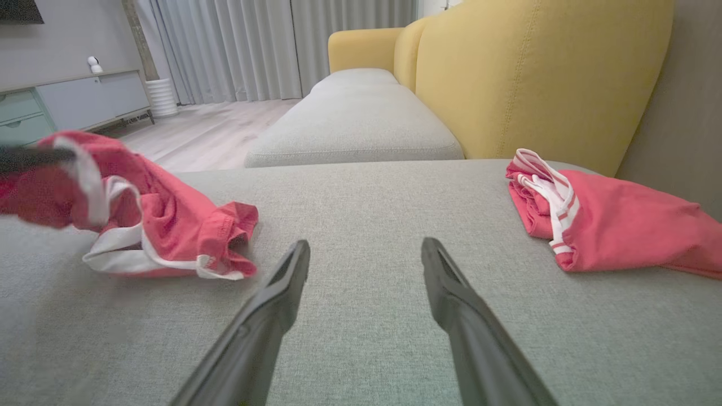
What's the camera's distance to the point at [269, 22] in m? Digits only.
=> 3.197
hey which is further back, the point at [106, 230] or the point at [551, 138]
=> point at [551, 138]
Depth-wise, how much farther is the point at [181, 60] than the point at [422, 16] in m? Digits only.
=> 0.659
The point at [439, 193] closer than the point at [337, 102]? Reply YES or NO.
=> YES
